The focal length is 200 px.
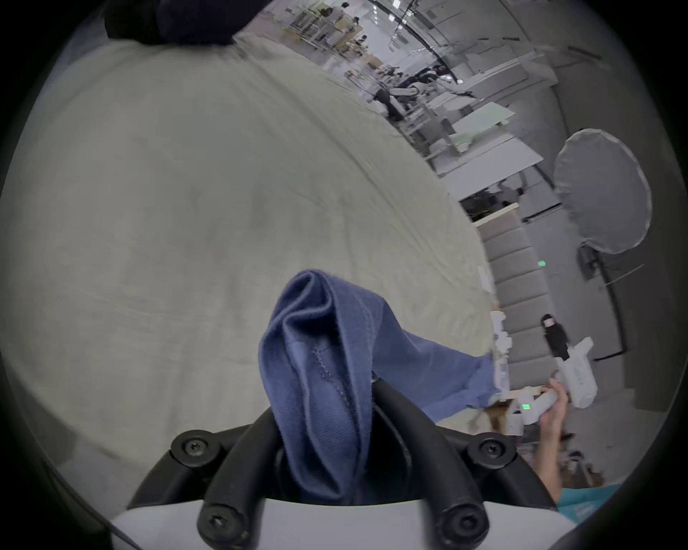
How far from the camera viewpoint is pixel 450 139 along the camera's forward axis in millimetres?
2874

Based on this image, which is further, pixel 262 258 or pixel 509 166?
pixel 509 166

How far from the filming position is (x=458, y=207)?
3.368 ft

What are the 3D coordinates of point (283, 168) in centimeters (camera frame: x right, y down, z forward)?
(-8.0, -14.3, 24.0)

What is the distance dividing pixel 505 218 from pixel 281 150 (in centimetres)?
151.0

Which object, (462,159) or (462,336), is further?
(462,159)

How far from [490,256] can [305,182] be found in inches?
53.14

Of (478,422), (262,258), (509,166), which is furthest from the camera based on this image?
(509,166)

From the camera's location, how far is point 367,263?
283 mm

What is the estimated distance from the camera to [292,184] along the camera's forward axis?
241 millimetres

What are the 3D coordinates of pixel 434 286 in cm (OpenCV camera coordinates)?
(19.2, 2.3, 40.9)

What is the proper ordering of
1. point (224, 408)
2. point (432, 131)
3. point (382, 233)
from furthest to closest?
point (432, 131)
point (382, 233)
point (224, 408)

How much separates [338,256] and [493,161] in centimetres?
372.9

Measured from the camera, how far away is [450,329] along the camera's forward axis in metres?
0.41

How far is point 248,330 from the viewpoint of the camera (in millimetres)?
155

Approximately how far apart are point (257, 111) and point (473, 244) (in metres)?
1.08

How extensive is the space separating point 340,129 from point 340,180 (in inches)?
7.79

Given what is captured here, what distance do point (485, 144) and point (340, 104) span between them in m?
4.02

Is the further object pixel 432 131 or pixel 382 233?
pixel 432 131

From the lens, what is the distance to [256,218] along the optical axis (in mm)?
193

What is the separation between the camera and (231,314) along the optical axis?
15.0 centimetres

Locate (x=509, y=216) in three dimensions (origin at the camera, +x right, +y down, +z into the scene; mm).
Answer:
(1154, -417, 1084)

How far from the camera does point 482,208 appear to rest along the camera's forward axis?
3.80m
